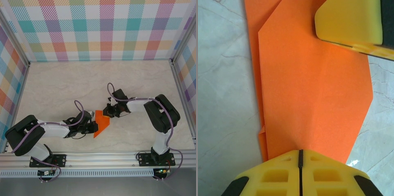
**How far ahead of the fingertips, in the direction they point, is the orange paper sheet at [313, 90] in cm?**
2.2 centimeters

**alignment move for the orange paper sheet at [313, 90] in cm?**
Right: 0.8 centimeters and up: 3.4 centimeters

